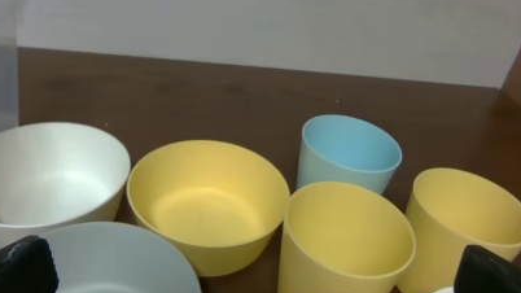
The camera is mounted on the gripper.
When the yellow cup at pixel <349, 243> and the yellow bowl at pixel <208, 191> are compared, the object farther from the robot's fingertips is the yellow bowl.
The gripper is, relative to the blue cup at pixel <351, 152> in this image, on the left.
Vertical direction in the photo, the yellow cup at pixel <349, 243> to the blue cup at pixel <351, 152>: up.
